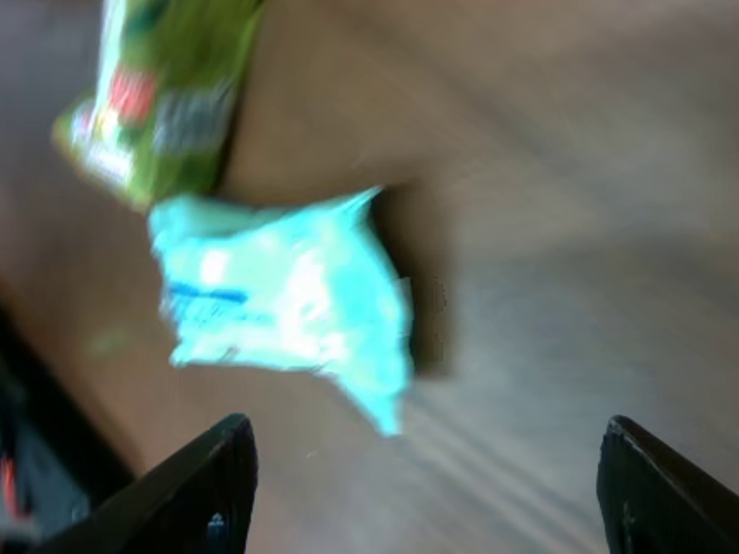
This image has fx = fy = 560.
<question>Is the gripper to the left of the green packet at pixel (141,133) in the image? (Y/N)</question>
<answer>N</answer>
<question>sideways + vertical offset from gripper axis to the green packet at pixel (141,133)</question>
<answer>98 millimeters to the left, then 26 millimeters up</answer>
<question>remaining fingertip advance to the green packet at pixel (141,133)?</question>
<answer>118 millimeters</answer>
